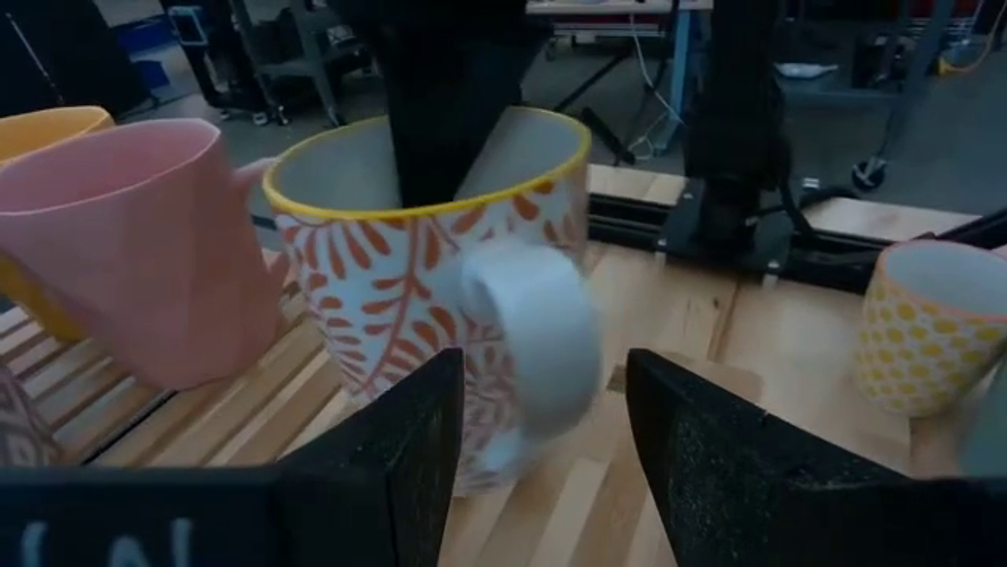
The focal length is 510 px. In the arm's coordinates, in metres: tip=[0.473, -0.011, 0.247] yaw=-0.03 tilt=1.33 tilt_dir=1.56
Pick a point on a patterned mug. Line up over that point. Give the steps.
Patterned mug: at (433, 284)
Spot straight below the gripper: (554, 376)
Offset right in the image ~ -0.024 m
Offset up in the image ~ 0.010 m
Image right, in the arm's axes = (cos(yaw), sin(yaw)) = (cos(-0.03), sin(-0.03)) = (1.000, -0.030)
Image up, in the arm's axes = (-sin(yaw), cos(yaw)) = (0.030, 1.000)
Move = offset right * image right + offset up * image up = -0.024 * (1.000, -0.030) + 0.010 * (0.030, 1.000) = (-0.024, 0.011) m
Goal = tip + move = (0.473, -0.011) + (-0.024, 0.011) = (0.449, 0.000) m
Distance to move = sqrt((-0.024)**2 + 0.011**2) = 0.026 m
Lined up before moving (within 0.02 m)? 0.026 >= 0.02, so no
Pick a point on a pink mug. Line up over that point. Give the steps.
Pink mug: at (136, 244)
Spot straight below the gripper: (554, 376)
Offset right in the image ~ -0.143 m
Offset up in the image ~ 0.078 m
Image right, in the arm's axes = (cos(yaw), sin(yaw)) = (cos(-0.03), sin(-0.03)) = (1.000, -0.030)
Image up, in the arm's axes = (-sin(yaw), cos(yaw)) = (0.030, 1.000)
Move = offset right * image right + offset up * image up = -0.143 * (1.000, -0.030) + 0.078 * (0.030, 1.000) = (-0.141, 0.082) m
Goal = tip + move = (0.473, -0.011) + (-0.141, 0.082) = (0.332, 0.071) m
Distance to move = sqrt((-0.141)**2 + 0.082**2) = 0.163 m
Lined up before moving (within 0.02 m)? 0.163 >= 0.02, so no
